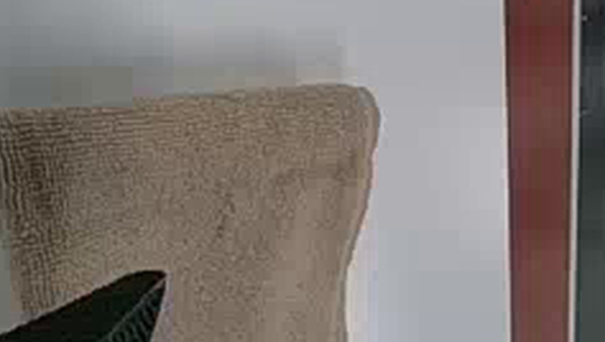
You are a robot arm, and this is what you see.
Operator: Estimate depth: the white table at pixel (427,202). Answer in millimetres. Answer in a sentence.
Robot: From where the picture was taken, the white table at pixel (427,202) is about 433 millimetres away.
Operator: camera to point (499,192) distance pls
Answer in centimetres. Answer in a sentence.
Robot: The distance from the camera to point (499,192) is 50.6 centimetres.
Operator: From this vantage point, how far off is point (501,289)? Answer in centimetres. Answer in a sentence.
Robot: Relative to the camera, point (501,289) sits at a depth of 53.5 centimetres.
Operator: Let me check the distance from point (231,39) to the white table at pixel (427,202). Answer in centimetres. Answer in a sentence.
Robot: Measured in 3D, the distance from point (231,39) to the white table at pixel (427,202) is 21.5 centimetres.
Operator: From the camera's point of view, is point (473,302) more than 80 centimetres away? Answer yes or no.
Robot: no
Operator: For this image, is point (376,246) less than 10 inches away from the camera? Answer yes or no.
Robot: no
